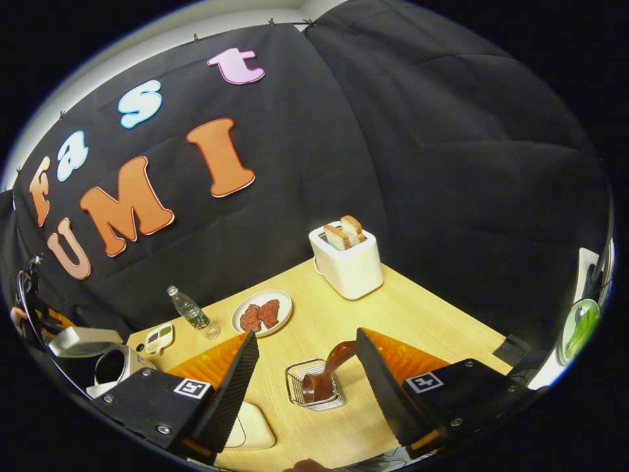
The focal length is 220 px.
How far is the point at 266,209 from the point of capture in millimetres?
710

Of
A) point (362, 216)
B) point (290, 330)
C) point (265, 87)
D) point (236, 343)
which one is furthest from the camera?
point (362, 216)

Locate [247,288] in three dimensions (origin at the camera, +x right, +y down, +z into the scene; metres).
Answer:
(-0.260, 0.233, 0.771)

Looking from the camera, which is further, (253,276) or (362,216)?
(362,216)

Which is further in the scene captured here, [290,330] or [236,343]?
[290,330]

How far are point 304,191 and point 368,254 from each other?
15.63 inches

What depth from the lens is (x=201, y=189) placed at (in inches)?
23.69

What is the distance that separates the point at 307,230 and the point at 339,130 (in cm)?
46.5

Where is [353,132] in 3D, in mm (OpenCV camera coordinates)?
(162, -468, 737)

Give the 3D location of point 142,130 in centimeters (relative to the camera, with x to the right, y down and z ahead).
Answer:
(-58.1, -42.5, 44.2)

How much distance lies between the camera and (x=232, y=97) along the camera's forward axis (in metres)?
0.537

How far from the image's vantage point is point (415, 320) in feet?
1.247

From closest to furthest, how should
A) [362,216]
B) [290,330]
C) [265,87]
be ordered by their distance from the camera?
[290,330], [265,87], [362,216]

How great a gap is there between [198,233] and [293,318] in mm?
447

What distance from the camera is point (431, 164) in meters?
0.549

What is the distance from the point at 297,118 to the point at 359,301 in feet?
2.313

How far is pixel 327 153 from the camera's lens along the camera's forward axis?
0.727m

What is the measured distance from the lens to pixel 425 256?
757 mm

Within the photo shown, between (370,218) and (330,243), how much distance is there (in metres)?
0.405

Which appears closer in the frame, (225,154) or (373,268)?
(373,268)

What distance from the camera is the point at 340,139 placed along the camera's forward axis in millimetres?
728

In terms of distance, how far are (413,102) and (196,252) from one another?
0.917 meters

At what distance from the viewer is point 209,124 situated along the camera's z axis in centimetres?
54.4
